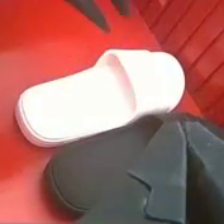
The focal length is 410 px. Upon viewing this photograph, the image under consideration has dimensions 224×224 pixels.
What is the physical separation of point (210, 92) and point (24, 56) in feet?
0.881

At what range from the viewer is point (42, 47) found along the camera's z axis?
57.7 cm

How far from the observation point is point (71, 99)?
0.514 m

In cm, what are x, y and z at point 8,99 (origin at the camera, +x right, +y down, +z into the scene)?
(-12.7, -1.7, 52.1)

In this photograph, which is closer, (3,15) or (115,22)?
(3,15)

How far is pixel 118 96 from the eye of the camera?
0.540 m

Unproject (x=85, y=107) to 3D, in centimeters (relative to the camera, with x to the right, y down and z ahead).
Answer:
(-3.2, -0.7, 51.7)

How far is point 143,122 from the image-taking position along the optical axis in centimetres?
54.2

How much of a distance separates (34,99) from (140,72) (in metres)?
0.138

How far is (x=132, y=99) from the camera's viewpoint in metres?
0.533

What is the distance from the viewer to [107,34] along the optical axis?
63.3 centimetres

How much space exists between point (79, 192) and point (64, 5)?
0.991 ft

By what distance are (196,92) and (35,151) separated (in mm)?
260

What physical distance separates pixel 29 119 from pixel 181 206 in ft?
1.400

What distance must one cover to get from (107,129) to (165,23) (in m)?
0.216

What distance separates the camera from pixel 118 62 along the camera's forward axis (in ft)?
1.757

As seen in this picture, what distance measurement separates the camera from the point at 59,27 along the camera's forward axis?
0.606 meters

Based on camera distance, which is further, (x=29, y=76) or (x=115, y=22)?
(x=115, y=22)

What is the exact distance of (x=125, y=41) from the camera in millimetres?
645

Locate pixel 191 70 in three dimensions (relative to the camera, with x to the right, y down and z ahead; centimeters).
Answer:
(12.1, -6.3, 61.3)
